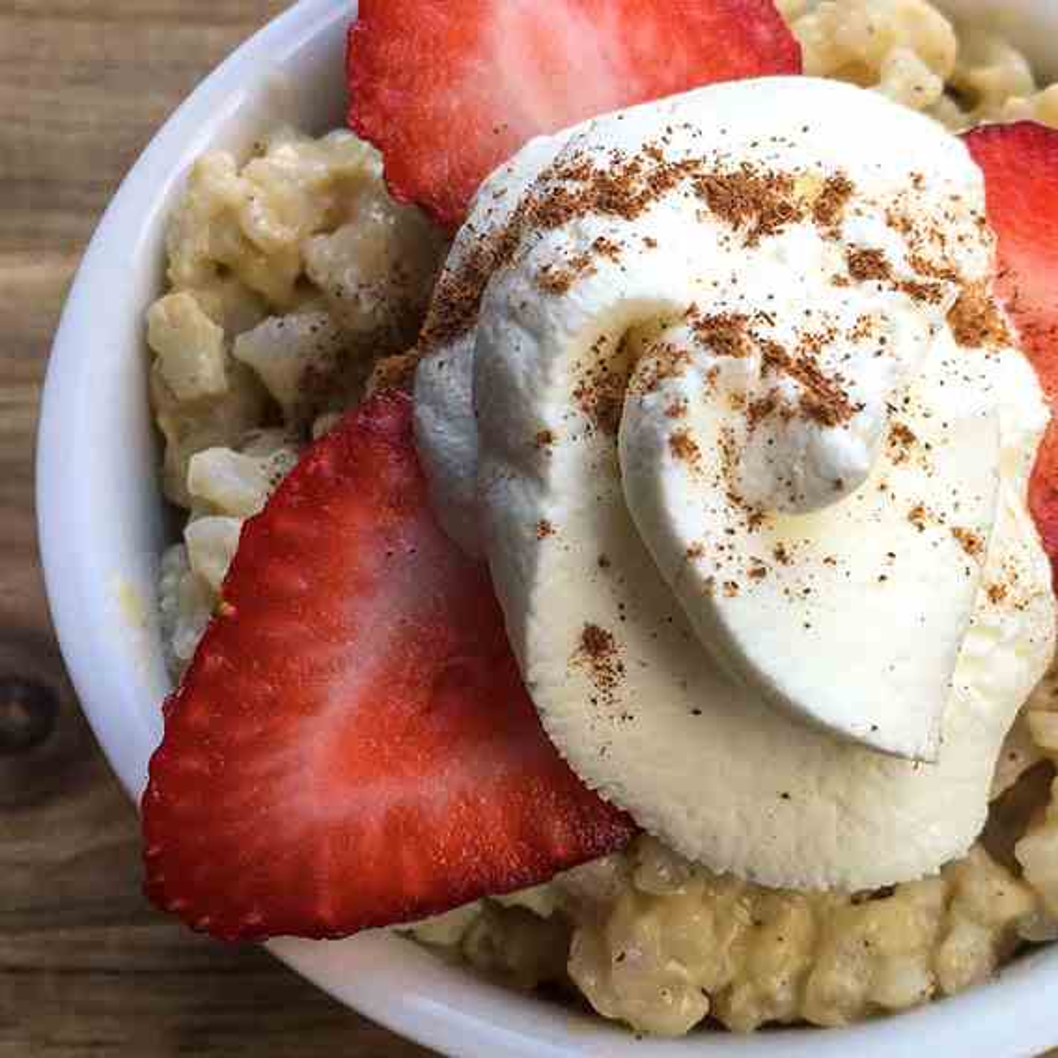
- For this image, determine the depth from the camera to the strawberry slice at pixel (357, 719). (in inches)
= 8.0
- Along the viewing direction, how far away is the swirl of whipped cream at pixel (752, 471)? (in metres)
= 0.191
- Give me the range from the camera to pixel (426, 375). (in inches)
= 8.0
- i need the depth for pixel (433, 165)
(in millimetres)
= 215
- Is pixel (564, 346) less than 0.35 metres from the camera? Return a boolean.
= true
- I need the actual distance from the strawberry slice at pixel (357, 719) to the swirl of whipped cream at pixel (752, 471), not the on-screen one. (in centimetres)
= 3.6
